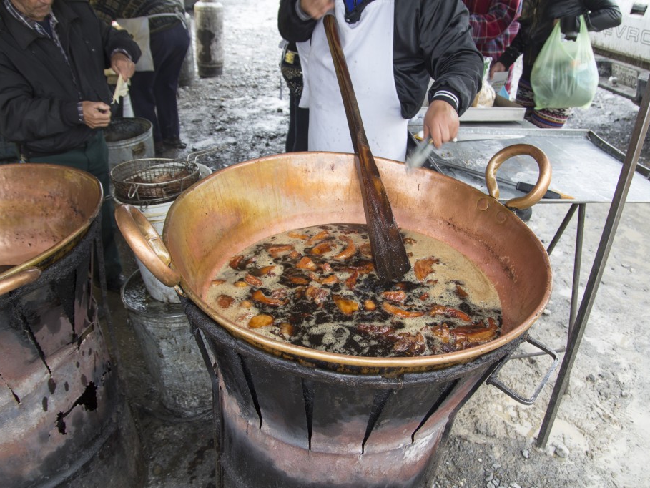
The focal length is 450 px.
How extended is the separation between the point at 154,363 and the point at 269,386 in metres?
1.47

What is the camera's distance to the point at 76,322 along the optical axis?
1.73m

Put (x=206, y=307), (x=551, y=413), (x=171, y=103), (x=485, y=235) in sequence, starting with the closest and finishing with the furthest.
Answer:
(x=206, y=307)
(x=485, y=235)
(x=551, y=413)
(x=171, y=103)

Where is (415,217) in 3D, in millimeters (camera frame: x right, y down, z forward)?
(434, -125, 2154)

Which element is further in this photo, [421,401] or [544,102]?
[544,102]

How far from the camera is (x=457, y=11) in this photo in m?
2.34

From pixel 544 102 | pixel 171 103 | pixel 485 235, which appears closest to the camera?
pixel 485 235

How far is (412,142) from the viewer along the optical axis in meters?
3.15

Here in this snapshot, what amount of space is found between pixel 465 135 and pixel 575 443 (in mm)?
2094

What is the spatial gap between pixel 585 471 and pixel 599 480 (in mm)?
75

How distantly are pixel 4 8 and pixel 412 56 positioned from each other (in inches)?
89.3

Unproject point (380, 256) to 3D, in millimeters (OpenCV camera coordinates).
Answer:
(224, 51, 1832)

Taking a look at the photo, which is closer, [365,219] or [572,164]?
[365,219]

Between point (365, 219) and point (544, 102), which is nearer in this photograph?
point (365, 219)

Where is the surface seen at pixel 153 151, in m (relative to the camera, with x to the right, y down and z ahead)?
(-1.70, -0.92, 4.46)

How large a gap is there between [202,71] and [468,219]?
761 centimetres

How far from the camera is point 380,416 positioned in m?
1.34

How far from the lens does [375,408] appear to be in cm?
131

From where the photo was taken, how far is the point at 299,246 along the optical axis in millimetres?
2025

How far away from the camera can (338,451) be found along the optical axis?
1468 millimetres

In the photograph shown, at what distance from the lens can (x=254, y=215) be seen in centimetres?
205

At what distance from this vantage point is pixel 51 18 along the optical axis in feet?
8.75

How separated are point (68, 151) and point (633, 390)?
4.05m
